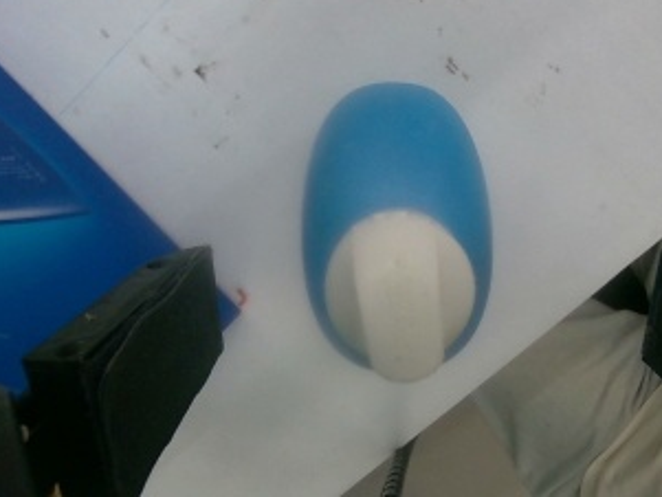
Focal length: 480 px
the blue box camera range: 0.20m.
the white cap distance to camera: 0.09m.
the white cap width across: 0.03m.
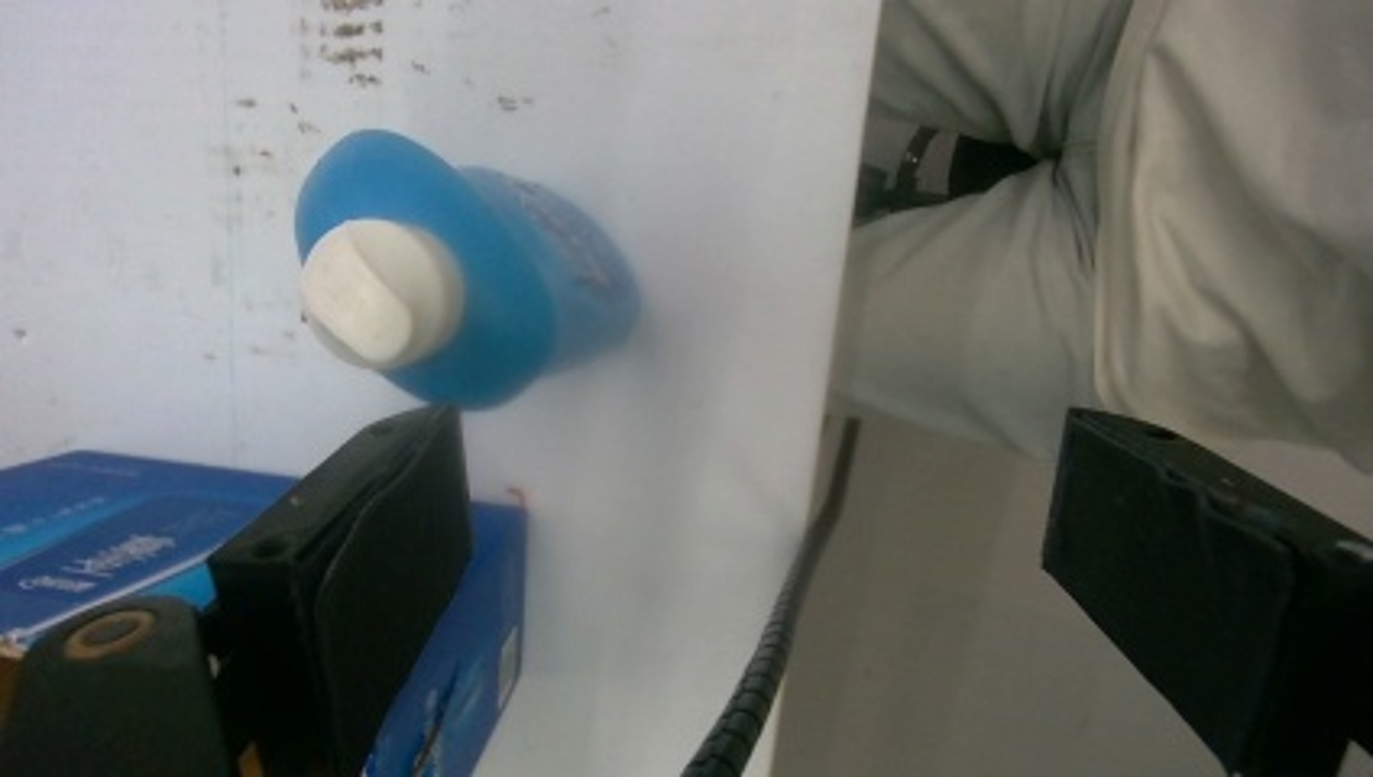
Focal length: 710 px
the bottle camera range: 0.16m.
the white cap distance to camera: 0.14m.
